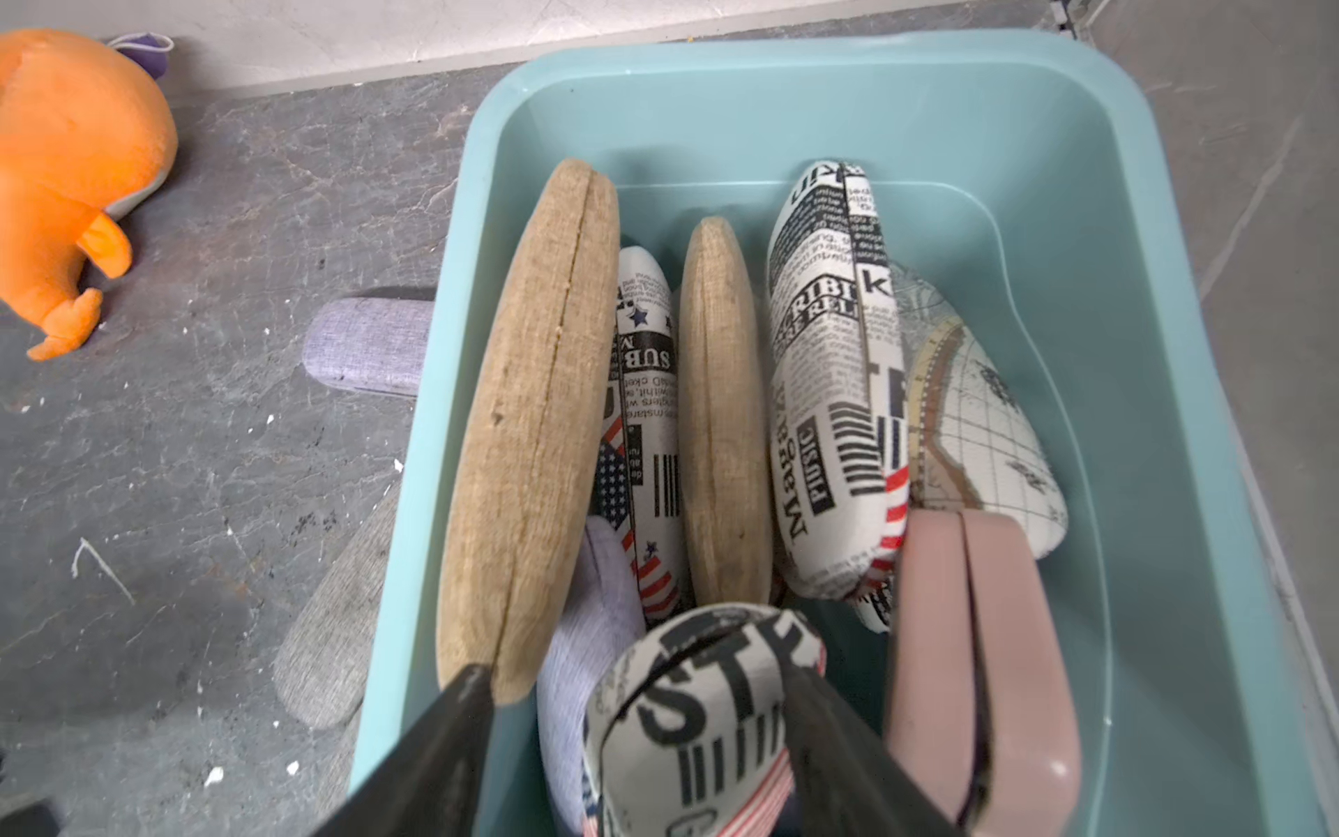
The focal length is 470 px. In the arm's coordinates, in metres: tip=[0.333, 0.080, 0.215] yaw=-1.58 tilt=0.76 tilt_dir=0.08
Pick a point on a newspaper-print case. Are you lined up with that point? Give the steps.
Newspaper-print case: at (694, 724)
Going straight down, the gripper lands at: (647, 686)
Offset right in the image ≈ 0.009 m
Offset up in the image ≈ -0.006 m
Image right, in the arm's axes = (cos(yaw), sin(yaw)) = (cos(-1.58), sin(-1.58)) = (-0.009, -1.000)
Image up, in the arm's axes = (-sin(yaw), cos(yaw)) = (1.000, -0.009)
Move = offset right × image right + offset up × image up = 0.009 × (-0.009, -1.000) + (-0.006) × (1.000, -0.009) = (-0.006, -0.009) m
Target = tip + move = (0.333, 0.080) + (-0.006, -0.009) = (0.327, 0.071) m
Length of the move = √((-0.006)² + (-0.009)²) = 0.011 m
Lined up (within 0.02 m)? 0.011 < 0.02, so yes
